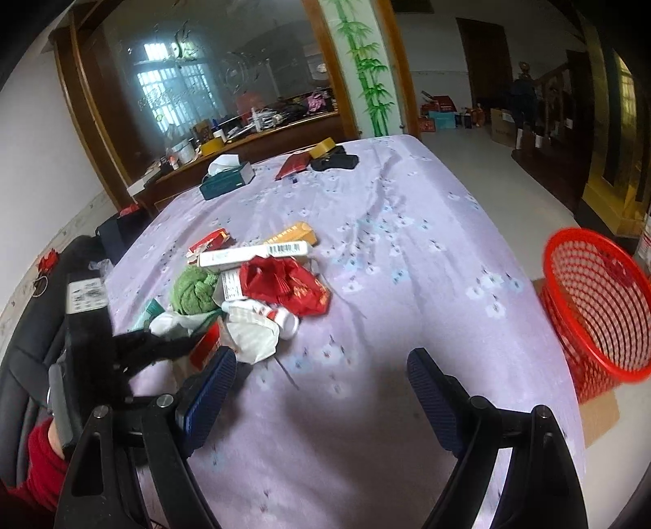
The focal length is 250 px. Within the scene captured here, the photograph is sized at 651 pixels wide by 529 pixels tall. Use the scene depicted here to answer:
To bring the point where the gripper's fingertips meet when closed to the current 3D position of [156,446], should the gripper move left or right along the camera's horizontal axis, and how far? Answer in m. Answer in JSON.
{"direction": "left", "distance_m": 0.047}

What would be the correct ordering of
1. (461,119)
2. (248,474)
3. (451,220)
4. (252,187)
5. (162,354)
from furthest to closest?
(461,119) > (252,187) > (451,220) > (162,354) > (248,474)

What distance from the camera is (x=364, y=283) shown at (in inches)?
10.32

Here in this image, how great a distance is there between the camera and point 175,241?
516mm

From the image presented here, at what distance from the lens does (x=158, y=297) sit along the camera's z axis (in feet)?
1.178

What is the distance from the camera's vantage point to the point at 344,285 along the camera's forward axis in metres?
0.268

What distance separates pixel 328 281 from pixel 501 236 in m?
0.226

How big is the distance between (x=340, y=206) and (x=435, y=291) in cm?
23.2

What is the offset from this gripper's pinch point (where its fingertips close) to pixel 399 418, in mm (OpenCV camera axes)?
(56, 64, 26)

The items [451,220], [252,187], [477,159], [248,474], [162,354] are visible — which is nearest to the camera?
[248,474]

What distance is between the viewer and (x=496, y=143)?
2.328 metres

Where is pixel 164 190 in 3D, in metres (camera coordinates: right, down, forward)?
(-0.807, -0.471, 1.050)

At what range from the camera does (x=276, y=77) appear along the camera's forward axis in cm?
78.7

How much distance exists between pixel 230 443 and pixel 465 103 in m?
4.903

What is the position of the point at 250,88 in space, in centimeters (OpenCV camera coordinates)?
(-30.9, -84.7, 82.5)

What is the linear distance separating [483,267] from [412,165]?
0.323m

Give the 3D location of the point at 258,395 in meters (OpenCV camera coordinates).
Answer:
(-0.056, 0.102, 0.201)

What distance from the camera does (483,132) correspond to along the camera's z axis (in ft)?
8.849

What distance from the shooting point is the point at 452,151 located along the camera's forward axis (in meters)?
2.351

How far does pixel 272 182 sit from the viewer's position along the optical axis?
0.584 metres

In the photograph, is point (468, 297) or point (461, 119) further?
point (461, 119)

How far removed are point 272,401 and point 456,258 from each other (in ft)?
0.770

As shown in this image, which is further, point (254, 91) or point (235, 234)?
point (254, 91)

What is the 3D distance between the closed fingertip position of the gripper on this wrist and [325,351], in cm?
9.2

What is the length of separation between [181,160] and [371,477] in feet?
4.311

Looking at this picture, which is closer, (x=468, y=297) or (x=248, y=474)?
(x=248, y=474)

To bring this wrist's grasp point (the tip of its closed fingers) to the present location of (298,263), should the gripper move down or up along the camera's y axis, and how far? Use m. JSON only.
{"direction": "up", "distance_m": 0.053}
